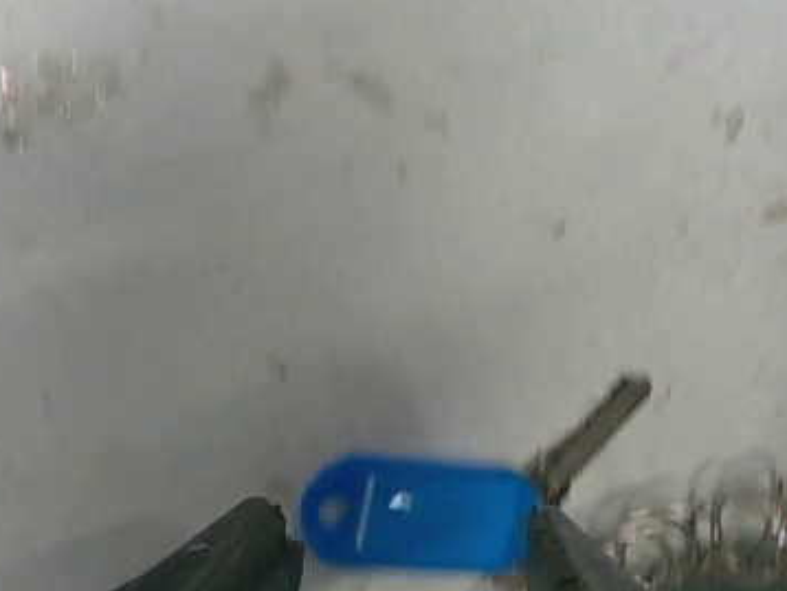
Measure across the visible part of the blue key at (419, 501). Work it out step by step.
True size ~ 2.1 cm
Edges: (416, 569), (422, 457)
Apparent size = sqrt((422 - 416)**2 + (569 - 457)**2) = 112 px
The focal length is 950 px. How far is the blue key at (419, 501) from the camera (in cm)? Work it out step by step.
Distance = focal length * true size / apparent size = 950 * 2.1 / 112 = 17.8 cm
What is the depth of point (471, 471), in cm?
18.3
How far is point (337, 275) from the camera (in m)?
0.165
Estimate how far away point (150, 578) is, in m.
0.107
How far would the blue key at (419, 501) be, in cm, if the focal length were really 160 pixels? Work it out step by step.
Distance = focal length * true size / apparent size = 160 * 2.1 / 112 = 3.0 cm
